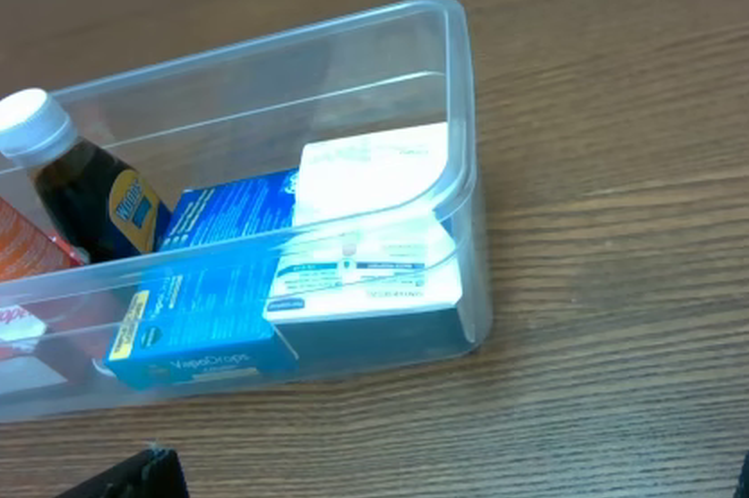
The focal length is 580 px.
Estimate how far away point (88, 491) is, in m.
0.076
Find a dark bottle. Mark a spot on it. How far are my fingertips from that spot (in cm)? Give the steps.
Where the fingertips would meet: pixel (450, 483), depth ≈ 9.5 cm
Dark bottle: pixel (108, 212), depth ≈ 27.2 cm
Forward = object depth - fingertip depth = 27.2 - 9.5 = 17.7 cm
Right of the fingertips ≈ -16.2 cm
Down from the fingertips ≈ -6.2 cm
Total distance = √(forward² + right² + down²) = √(17.7² + (-16.2)² + (-6.2)²) = 24.8 cm
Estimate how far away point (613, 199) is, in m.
0.285
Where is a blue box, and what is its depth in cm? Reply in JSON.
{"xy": [196, 335], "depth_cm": 24.6}
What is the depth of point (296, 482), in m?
0.233
